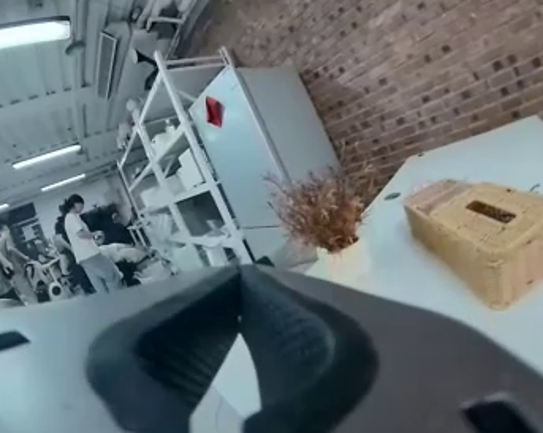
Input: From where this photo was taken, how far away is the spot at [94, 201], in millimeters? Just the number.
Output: 4425
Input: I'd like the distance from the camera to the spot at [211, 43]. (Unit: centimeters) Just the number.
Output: 172.5
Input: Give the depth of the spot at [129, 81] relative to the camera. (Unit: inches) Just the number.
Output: 89.0
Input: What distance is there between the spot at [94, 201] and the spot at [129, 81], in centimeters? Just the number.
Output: 331.4
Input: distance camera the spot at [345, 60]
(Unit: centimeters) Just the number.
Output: 115.4
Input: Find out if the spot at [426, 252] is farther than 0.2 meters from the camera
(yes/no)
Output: yes
